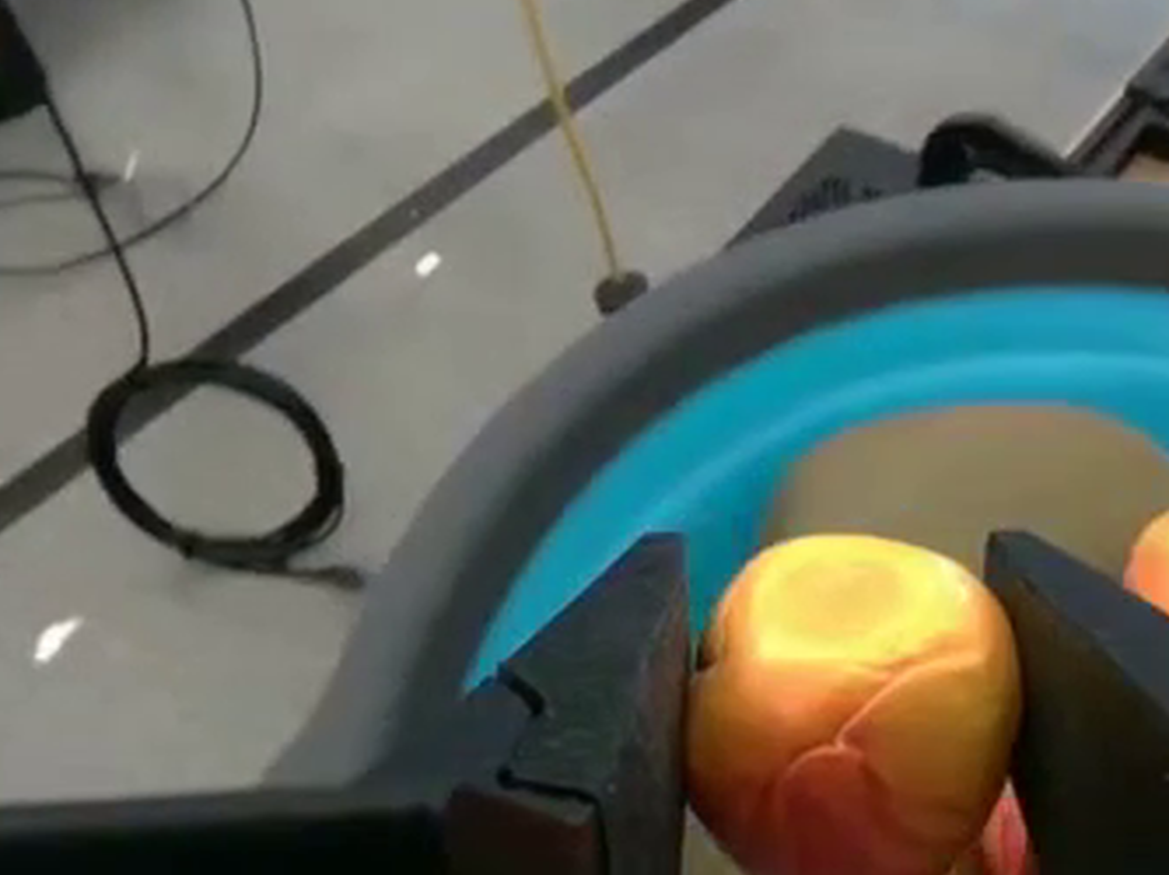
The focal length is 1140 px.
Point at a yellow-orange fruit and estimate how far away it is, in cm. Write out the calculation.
Location: (845, 698)
Edge pixels: (708, 653), (996, 797)
Size in the image = √((996 - 708)² + (797 - 653)²) = 322 px
True size ≈ 2.6 cm
Distance from the camera = focal length × true size / size in the image = 1140 × 2.6 / 322 = 9.2 cm
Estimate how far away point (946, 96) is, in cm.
197.6
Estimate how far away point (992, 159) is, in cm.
50.9
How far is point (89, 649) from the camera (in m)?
1.319
